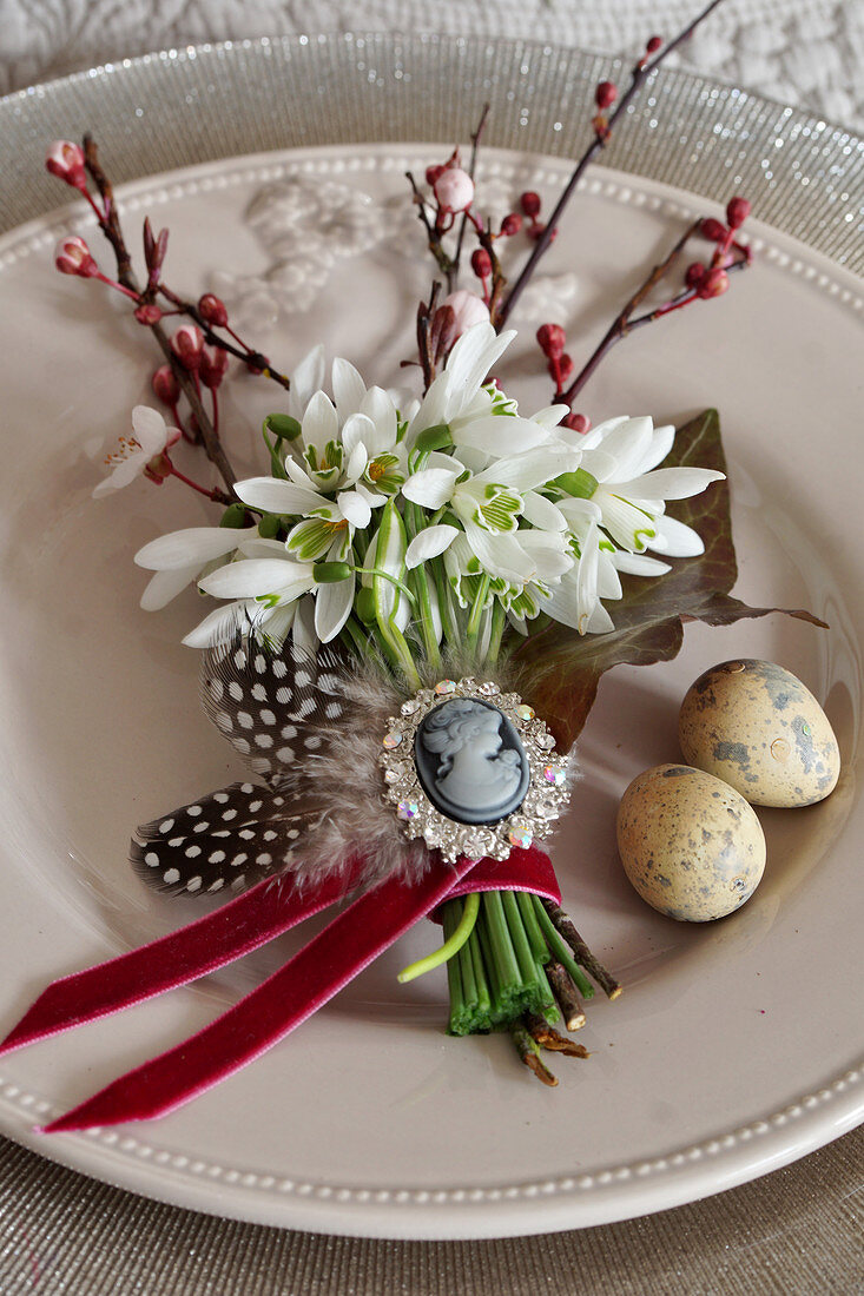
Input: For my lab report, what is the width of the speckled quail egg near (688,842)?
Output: ~2.7 cm.
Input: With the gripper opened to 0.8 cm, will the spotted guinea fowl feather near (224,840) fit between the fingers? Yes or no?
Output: No.
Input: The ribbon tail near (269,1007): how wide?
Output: ~1.0 cm.
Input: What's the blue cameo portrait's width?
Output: ~2.0 cm.
